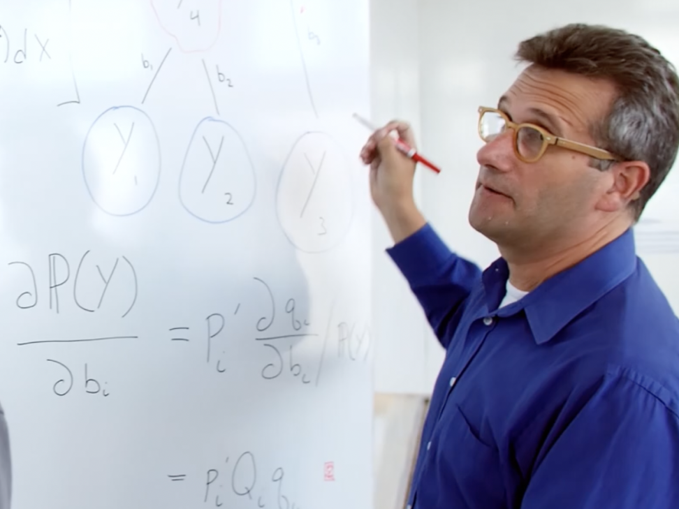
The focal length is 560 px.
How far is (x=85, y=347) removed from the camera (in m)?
0.74

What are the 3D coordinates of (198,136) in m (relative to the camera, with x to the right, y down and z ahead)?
(-0.19, -0.16, 0.75)

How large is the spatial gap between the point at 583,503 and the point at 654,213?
5.53 ft

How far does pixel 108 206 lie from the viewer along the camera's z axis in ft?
2.42

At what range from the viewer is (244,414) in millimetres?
785

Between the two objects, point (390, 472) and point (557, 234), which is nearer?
point (557, 234)

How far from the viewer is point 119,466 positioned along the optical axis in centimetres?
75

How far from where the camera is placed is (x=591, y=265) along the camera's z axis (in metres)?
0.79

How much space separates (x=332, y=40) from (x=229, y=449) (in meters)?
0.60

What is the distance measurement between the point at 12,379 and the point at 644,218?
2002 millimetres

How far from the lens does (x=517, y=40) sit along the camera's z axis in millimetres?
1995

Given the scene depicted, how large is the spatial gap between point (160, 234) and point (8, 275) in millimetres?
196

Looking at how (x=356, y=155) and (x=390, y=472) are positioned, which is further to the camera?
(x=390, y=472)

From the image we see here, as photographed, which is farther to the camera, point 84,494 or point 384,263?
point 384,263

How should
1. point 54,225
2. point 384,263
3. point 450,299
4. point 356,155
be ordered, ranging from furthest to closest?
1. point 384,263
2. point 450,299
3. point 356,155
4. point 54,225

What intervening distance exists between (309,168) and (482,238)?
1.40 meters

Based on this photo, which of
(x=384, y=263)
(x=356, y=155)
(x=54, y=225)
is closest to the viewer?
(x=54, y=225)

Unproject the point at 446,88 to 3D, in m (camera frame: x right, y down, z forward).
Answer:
(0.41, -0.63, 2.09)

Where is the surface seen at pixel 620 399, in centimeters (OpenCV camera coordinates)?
(32, 16, 63)

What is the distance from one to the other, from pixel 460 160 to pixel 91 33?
62.2 inches

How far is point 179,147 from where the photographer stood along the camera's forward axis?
0.75 meters

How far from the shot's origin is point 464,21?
204cm

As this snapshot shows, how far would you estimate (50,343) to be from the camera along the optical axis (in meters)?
0.74
